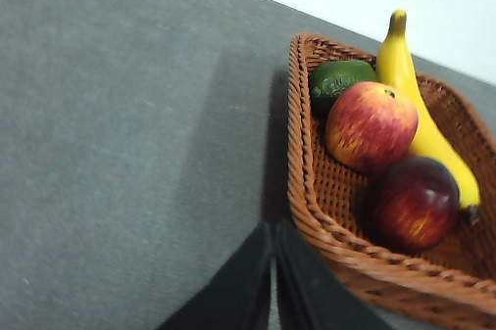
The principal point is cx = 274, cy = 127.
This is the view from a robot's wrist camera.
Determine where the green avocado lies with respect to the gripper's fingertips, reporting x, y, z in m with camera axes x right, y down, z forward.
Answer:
(0.055, -0.076, 0.277)
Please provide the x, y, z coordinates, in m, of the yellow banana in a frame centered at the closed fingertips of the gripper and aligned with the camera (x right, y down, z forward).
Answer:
(0.114, -0.092, 0.302)
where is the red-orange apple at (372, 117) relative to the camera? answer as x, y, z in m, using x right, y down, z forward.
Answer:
(0.074, -0.007, 0.337)
